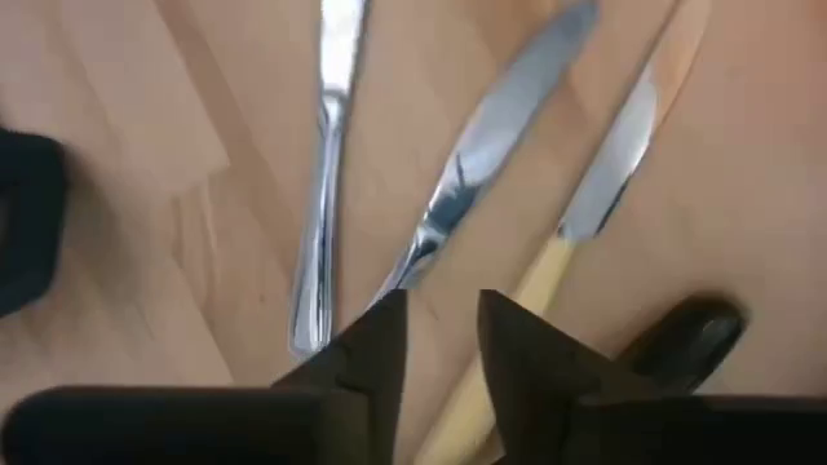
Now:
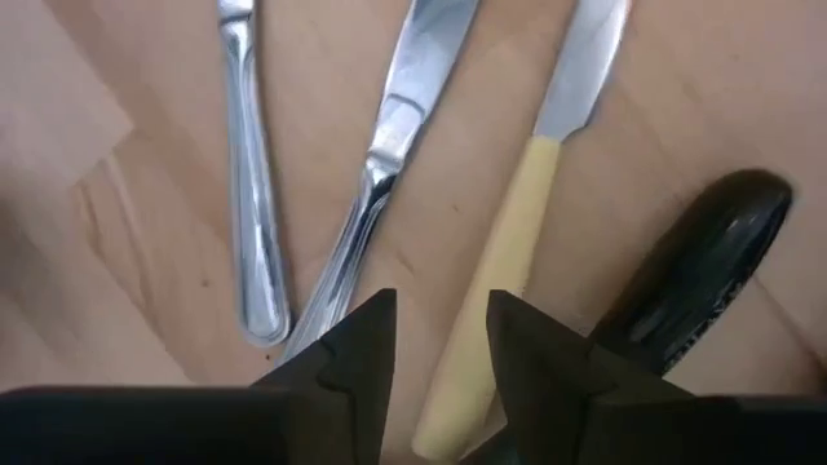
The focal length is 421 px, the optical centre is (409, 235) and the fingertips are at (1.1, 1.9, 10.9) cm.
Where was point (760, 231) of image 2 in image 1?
[721, 341]
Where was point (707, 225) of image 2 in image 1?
[685, 326]
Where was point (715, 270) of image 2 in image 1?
[686, 361]
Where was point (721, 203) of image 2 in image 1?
[695, 313]
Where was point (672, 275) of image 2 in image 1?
[654, 358]
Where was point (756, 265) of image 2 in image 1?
[712, 370]
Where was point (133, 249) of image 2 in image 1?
[207, 264]
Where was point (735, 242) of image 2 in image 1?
[705, 342]
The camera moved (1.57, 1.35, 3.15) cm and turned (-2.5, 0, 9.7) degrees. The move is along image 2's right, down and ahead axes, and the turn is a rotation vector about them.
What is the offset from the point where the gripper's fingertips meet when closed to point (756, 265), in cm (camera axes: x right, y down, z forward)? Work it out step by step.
Match in image 1: (712, 370)
Lens distortion: small
Without the rotation = (712, 370) rotated by (2.5, 0, -9.7) degrees = (726, 298)
Shift in y = 298 - 265 = 33 px
Pixels from centre = 298 - 235 = 63 px
Depth = (focal length * move down - pixels from centre * move ahead) / shift = (421 * 1.35 - 63 * 3.15) / 33 = (568.35 - 198.45) / 33 = 369.9 / 33 = 11.2 cm
Right of the camera ≈ 9.4 cm
Down from the camera ≈ 0.8 cm
From the fingertips = (right, down, depth) - fingertips = (9.4, 0.8, 11.2) - (1.1, 1.9, 10.9) = (8.3, -1.1, 0.3) cm
Would closing now pinch that exact spot? no
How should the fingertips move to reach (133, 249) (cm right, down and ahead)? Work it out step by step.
Match in image 1: (207, 264)
Lens distortion: small
Without the rotation = (207, 264) rotated by (2.5, 0, -9.7) degrees = (214, 279)
Shift in x = 214 - 133 = 81 px
Pixels from centre = 214 - 409 = -195 px
Depth = (focal length * move right - pixels from centre * move ahead) / shift = (421 * 1.57 - (-195) * 3.15) / 81 = (660.97 - (-614.25)) / 81 = 1275.22 / 81 = 15.7 cm
Right of the camera ≈ -10.4 cm
Down from the camera ≈ 0.6 cm
From the fingertips = (right, down, depth) - fingertips = (-10.4, 0.6, 15.7) - (1.1, 1.9, 10.9) = (-11.5, -1.3, 4.8) cm
Would closing now pinch that exact spot? no
